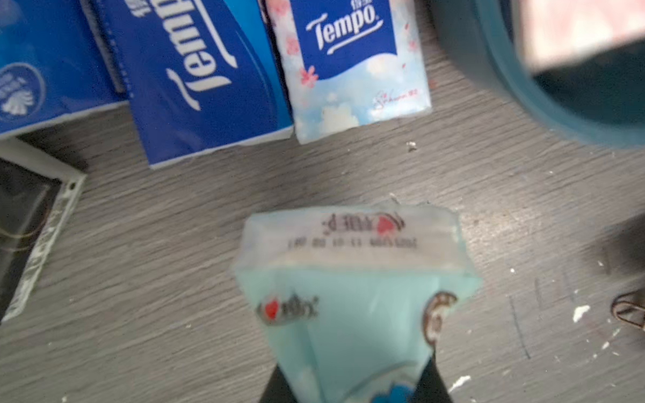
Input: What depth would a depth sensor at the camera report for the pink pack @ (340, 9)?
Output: about 11.0 centimetres
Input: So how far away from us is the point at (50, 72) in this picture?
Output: about 11.0 centimetres
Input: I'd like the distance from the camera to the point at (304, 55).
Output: about 11.5 centimetres
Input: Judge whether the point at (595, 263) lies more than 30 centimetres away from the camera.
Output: no
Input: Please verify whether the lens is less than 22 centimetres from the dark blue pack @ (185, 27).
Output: yes
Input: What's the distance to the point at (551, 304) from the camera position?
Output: about 18.6 centimetres
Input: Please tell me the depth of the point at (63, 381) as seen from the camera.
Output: about 17.6 centimetres
